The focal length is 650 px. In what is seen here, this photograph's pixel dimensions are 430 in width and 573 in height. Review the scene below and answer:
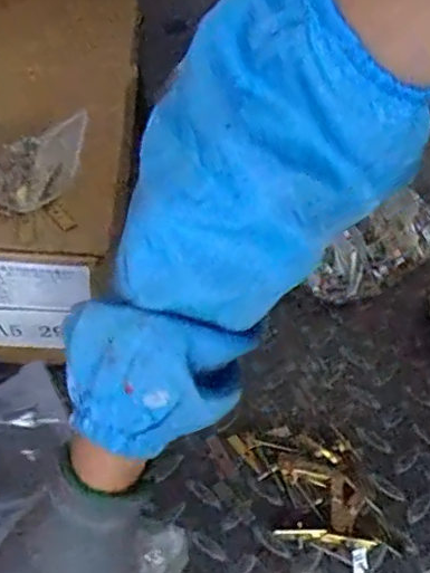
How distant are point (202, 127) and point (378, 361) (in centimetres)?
35.6

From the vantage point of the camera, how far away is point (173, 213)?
0.290 metres

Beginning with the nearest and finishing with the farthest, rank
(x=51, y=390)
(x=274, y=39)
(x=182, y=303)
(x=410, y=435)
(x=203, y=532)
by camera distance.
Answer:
(x=274, y=39) < (x=182, y=303) < (x=51, y=390) < (x=203, y=532) < (x=410, y=435)

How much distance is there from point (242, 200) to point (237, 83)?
0.151 ft

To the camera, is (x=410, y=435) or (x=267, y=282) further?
(x=410, y=435)

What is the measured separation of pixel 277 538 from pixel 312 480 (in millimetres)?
54

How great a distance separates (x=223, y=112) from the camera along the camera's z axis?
27.4 cm

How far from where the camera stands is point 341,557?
0.461 metres

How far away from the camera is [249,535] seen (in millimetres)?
465

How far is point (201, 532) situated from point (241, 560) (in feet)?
0.115

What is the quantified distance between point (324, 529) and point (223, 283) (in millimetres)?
264

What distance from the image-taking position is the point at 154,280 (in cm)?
29.7

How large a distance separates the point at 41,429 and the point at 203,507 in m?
0.138

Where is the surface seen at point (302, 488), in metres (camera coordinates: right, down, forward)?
(0.067, 0.155, 0.490)

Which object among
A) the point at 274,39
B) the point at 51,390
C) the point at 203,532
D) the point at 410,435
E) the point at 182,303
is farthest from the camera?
the point at 410,435

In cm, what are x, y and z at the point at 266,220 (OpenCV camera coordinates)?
(2.2, -2.8, 28.6)

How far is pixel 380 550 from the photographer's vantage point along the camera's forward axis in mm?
468

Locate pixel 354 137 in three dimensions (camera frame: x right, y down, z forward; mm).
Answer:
(56, -60, 275)

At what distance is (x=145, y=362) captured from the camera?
11.75 inches

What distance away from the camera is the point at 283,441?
515 mm

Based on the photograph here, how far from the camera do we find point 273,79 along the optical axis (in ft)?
0.873

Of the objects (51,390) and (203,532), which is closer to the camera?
(51,390)

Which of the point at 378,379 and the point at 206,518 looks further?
the point at 378,379
